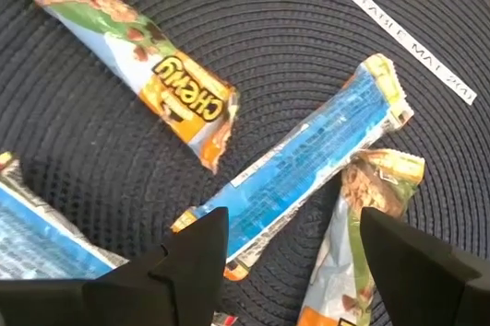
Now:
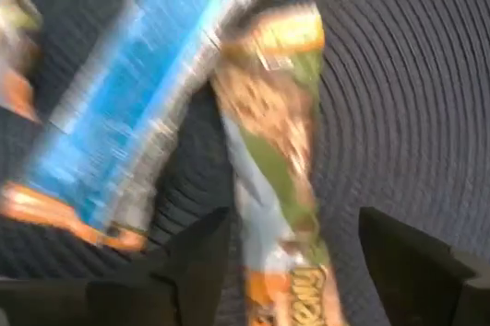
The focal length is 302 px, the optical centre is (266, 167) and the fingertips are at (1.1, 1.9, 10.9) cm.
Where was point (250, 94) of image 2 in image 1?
[365, 190]
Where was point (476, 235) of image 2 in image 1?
out of view
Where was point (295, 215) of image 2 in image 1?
[363, 283]
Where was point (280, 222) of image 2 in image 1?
[349, 282]
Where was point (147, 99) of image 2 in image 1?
[298, 183]
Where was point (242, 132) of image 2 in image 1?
[349, 209]
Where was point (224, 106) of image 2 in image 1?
[344, 191]
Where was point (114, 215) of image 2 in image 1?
[239, 255]
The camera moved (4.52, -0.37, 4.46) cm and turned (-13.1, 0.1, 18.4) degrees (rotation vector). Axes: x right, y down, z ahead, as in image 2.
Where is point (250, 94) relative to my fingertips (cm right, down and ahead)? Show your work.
In image 1: (365, 190)
Lens distortion: small
Corrected for the turn = (365, 190) rotated by (13.1, -0.1, -18.4) degrees = (358, 88)
Shift in x = 358 - 250 = 108 px
Pixels from centre = 358 - 266 = 92 px
Depth = (focal length * move right - pixels from centre * move ahead) / shift = (302 * 4.52 - 92 * 4.46) / 108 = (1365.04 - 410.32) / 108 = 954.72 / 108 = 8.8 cm
Right of the camera = (x - centre x) * depth / focal length = (250 - 266) * 8.8 / 302 = -0.5 cm
Down from the camera = (y - centre y) * depth / focal length = (94 - 167) * 8.8 / 302 = -2.1 cm
Offset = (right, down, depth) - fingertips = (-0.5, -2.1, 8.8) - (1.1, 1.9, 10.9) = (-1.6, -4.0, -2.1) cm
If I closed now, would that point be between the fingertips? no
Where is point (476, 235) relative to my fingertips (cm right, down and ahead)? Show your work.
In image 1: out of view, so can't triangulate
Depth ≈ 14.2 cm
Right of the camera = (x - centre x) * depth / focal length = (476 - 266) * 14.2 / 302 = 9.9 cm
Down from the camera = (y - centre y) * depth / focal length = (235 - 167) * 14.2 / 302 = 3.2 cm
Offset = (right, down, depth) - fingertips = (9.9, 3.2, 14.2) - (1.1, 1.9, 10.9) = (8.8, 1.3, 3.3) cm
If I closed now, would that point be between the fingertips? no
